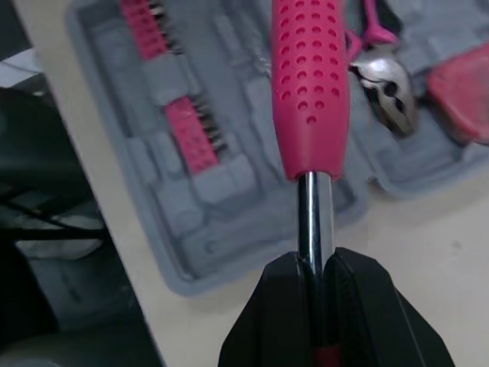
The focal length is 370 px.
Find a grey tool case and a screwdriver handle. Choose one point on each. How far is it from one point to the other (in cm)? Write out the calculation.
Grey tool case: pixel (218, 222), depth ≈ 20.9 cm
Screwdriver handle: pixel (310, 65), depth ≈ 10.2 cm
Offset in the image plane ≈ 6.1 cm
Depth offset = 20.9 − 10.2 = 10.7 cm
Straight-line distance = √(offset in the image plane² + depth offset²) = √(6.1² + 10.7²) = 12.3 cm
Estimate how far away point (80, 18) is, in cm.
22.8
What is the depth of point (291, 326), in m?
0.064
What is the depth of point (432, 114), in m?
0.216
